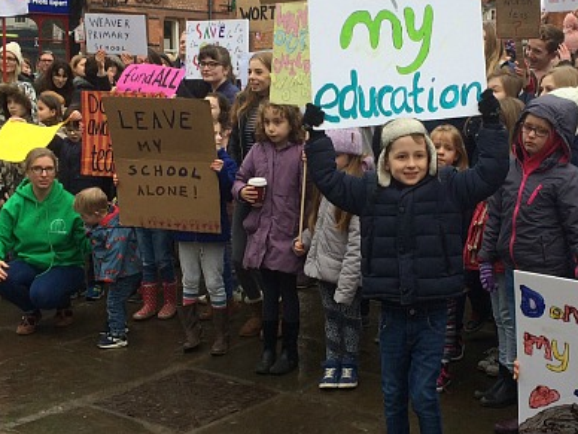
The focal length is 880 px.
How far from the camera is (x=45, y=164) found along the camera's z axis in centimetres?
670

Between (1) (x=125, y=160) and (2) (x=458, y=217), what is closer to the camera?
(2) (x=458, y=217)

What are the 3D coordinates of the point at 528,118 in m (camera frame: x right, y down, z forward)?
(1.24, -0.51, 4.45)

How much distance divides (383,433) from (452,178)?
5.19 feet

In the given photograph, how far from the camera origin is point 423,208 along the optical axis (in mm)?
3988

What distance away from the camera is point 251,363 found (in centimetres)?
608

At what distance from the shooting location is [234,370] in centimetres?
596

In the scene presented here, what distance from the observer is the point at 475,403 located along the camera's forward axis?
520 centimetres

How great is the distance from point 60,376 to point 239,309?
6.12 ft

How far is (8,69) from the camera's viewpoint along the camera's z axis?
9.80 meters

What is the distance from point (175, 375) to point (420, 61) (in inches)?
117

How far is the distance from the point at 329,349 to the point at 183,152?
1.65m

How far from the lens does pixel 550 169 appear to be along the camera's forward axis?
14.8 feet

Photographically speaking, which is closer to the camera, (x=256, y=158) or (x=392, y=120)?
(x=392, y=120)

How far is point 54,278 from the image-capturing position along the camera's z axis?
6.76 metres

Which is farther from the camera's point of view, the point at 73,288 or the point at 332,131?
the point at 73,288

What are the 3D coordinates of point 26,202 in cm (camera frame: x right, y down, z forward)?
(-198, -12, 686)

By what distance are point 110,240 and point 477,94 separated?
3592 mm

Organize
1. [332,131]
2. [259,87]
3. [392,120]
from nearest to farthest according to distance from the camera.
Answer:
[392,120]
[332,131]
[259,87]

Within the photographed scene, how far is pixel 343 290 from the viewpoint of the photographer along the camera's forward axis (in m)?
5.30

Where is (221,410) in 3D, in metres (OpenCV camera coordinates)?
(-0.39, 1.14, 5.28)

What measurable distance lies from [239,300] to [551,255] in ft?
12.1

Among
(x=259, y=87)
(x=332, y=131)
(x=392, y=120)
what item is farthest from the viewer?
(x=259, y=87)
